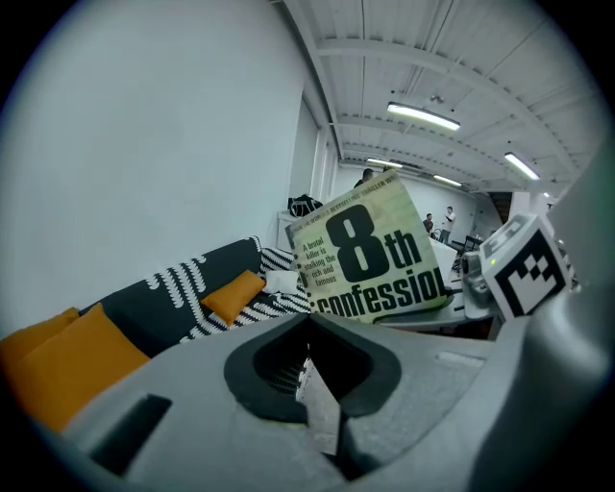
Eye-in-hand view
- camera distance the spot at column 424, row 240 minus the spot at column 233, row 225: -0.78 m.
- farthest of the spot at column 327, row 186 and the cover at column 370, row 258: The spot at column 327, row 186.
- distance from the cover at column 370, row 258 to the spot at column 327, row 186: 4.50 m.
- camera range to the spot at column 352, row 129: 3.10 m.
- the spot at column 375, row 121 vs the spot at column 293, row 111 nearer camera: The spot at column 293, row 111.
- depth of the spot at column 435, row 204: 4.27 m.
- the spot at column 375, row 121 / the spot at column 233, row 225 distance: 3.53 m.
